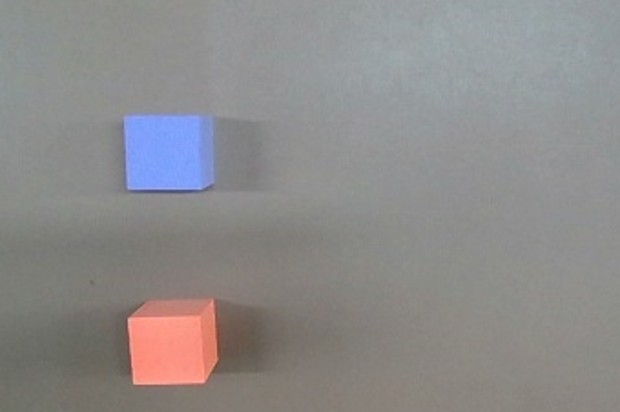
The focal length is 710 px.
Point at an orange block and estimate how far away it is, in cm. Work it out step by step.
Location: (172, 345)
Opposite edges: (173, 299), (173, 385)
Apparent span = 385 - 299 = 86 px
Actual span ≈ 7.5 cm
Depth = focal length * actual span / apparent span = 710 * 7.5 / 86 = 61.9 cm
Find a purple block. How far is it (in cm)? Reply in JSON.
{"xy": [165, 155], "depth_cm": 56.6}
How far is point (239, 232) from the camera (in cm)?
63.9
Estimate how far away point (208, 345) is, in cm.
61.9
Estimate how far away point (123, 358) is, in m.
0.659
